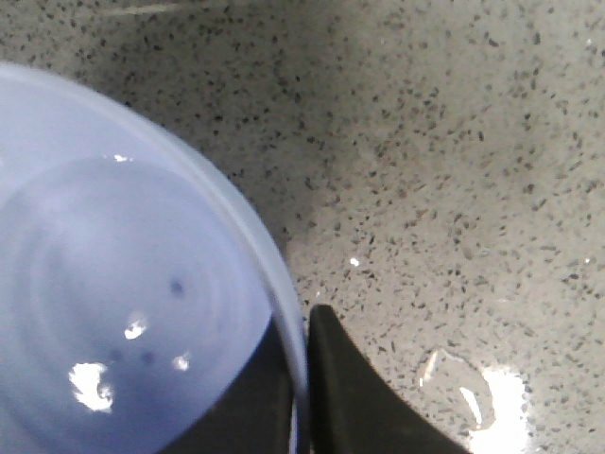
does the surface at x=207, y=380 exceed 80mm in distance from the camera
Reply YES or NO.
YES
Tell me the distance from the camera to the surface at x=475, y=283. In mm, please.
158
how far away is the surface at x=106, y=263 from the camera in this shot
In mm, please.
150
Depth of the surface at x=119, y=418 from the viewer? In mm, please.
152
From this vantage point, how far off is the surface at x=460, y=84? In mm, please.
152
